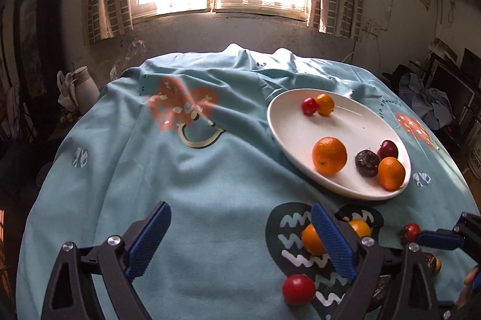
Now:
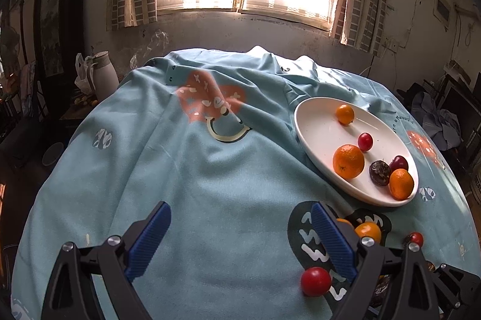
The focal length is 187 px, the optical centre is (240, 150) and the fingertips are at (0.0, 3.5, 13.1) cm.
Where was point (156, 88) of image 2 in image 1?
[128, 100]
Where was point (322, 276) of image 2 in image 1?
[304, 284]
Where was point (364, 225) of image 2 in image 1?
[351, 224]
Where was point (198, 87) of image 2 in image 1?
[169, 93]
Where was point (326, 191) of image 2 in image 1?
[305, 191]
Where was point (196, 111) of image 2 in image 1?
[166, 119]
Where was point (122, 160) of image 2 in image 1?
[98, 177]
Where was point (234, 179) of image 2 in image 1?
[206, 187]
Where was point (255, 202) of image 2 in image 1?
[227, 209]
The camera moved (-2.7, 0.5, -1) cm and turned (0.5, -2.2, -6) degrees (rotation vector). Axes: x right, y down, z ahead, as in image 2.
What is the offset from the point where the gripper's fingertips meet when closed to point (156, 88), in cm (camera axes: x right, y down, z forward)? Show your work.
Same point in image 1: (128, 100)
Lens distortion: too large to triangulate
Depth by eye ~ 28.9 cm
Right of the camera ~ -14.6 cm
Down from the camera ~ -11.0 cm
Offset = (right, down, depth) - fingertips = (-14.6, -11.0, 28.9) - (0.0, 3.5, 13.1) = (-14.6, -14.5, 15.8) cm
Between the fingers? no
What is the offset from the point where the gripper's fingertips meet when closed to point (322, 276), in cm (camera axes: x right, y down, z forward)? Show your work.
Same point in image 1: (304, 284)
Lens distortion: too large to triangulate
Depth by eye ~ 12.3 cm
Right of the camera ~ 7.1 cm
Down from the camera ~ 10.9 cm
Offset = (right, down, depth) - fingertips = (7.1, 10.9, 12.3) - (0.0, 3.5, 13.1) = (7.1, 7.4, -0.8) cm
Between the fingers? no
